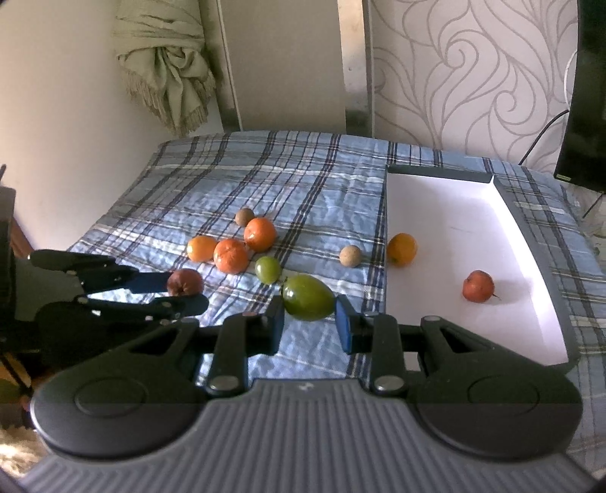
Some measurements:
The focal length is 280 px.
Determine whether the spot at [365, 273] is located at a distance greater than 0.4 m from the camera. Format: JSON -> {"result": false}
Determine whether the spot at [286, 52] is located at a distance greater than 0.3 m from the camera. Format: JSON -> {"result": true}
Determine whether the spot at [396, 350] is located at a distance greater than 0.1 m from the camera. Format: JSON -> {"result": false}
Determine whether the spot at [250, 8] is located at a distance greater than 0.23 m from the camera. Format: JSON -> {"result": true}
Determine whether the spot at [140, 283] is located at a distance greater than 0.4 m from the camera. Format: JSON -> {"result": false}
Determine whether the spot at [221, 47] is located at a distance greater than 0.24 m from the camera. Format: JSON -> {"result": true}
